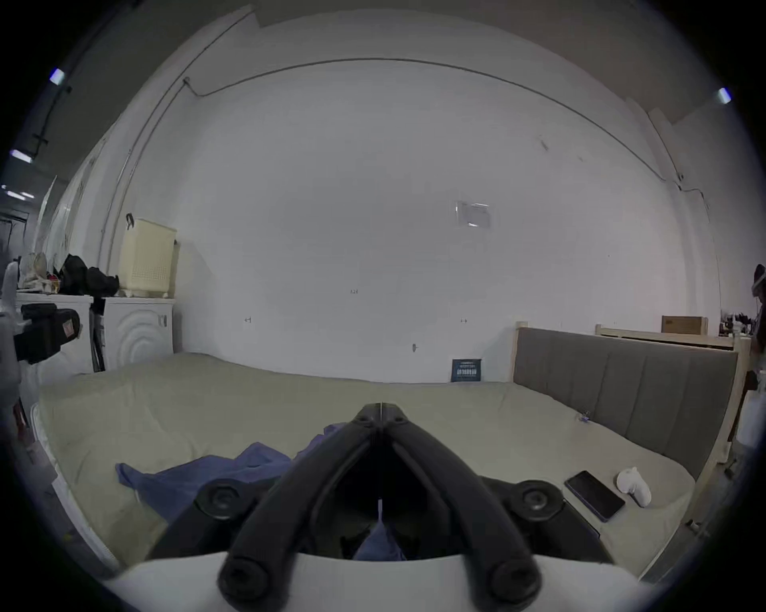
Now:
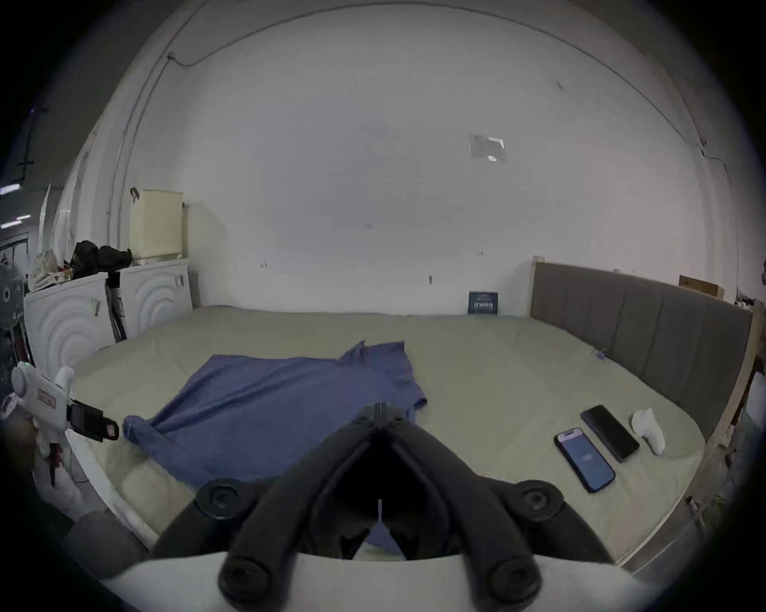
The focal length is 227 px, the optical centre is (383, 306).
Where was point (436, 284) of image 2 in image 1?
[419, 352]
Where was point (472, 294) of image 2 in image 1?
[455, 362]
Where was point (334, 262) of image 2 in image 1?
[318, 324]
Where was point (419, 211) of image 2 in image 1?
[405, 279]
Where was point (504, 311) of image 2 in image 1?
[487, 378]
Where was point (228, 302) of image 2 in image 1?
[209, 350]
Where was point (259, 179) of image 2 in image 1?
[252, 231]
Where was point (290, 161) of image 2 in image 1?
[283, 217]
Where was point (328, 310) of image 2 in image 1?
[310, 372]
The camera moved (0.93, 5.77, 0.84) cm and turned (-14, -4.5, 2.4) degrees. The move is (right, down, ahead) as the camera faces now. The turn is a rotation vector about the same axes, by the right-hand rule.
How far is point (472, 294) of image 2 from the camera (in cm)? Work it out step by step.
Same point in image 1: (455, 362)
Lens distortion: small
Without the rotation = (455, 362) rotated by (14, 4.5, -2.4) degrees = (474, 303)
Shift in y = 303 - 294 = 9 px, too small to triangulate
Estimated depth ~ 119.1 cm
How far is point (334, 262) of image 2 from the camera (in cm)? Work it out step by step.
Same point in image 1: (318, 324)
Lens distortion: small
Without the rotation = (318, 324) rotated by (14, 4.5, -2.4) degrees = (336, 271)
Shift in y = 271 - 262 = 9 px, too small to triangulate
Estimated depth ~ 119.9 cm
